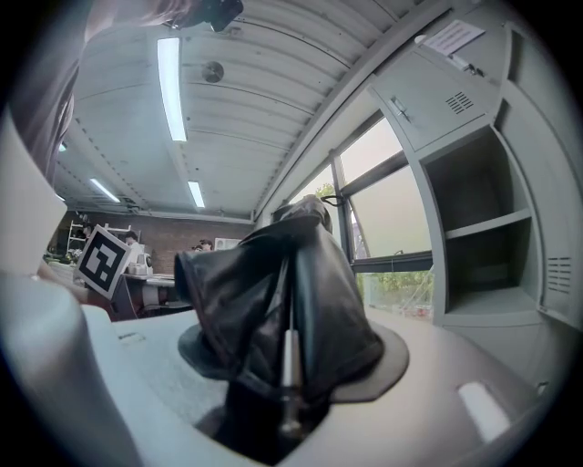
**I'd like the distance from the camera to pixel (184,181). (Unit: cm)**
225.5 centimetres.

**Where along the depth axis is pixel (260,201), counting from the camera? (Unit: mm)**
3736 millimetres.

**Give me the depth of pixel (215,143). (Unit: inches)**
70.0 inches.

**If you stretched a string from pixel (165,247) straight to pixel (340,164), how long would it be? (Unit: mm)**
4950 millimetres.

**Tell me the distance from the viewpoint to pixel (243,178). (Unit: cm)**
276.1 centimetres.

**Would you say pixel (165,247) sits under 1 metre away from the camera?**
No.

